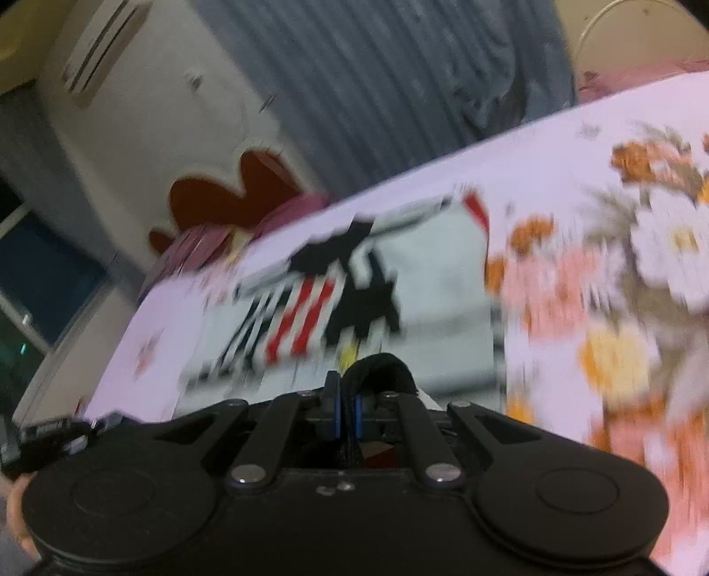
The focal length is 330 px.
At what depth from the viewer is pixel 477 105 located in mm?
1224

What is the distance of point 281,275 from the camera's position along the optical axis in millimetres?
540

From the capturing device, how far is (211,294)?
0.685 m

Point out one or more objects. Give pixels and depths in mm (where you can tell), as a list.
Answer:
- red-and-white headboard (231, 195): 1869 mm
- sweater (426, 275): 343 mm
- wall air conditioner (107, 49)
- black hem (381, 372)

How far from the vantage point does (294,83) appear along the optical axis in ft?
4.354

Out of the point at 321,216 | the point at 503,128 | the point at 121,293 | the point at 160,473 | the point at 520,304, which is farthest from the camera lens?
the point at 121,293

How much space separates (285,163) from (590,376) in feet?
5.849

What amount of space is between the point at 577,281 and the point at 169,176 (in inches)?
90.25

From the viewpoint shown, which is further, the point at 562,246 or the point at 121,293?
the point at 121,293

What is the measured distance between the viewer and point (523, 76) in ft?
3.311

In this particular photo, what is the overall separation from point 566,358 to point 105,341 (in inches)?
102.27

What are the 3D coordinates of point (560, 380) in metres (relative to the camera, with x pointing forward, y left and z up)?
(0.193, -0.149, -0.055)

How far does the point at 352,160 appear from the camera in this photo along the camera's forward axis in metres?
1.576

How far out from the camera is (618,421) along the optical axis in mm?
148

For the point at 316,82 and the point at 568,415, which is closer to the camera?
the point at 568,415

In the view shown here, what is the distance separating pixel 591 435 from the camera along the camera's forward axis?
0.154 meters

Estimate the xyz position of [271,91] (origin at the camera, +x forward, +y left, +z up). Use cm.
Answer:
(136.6, 38.3, 104.1)

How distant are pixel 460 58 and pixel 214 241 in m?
1.529
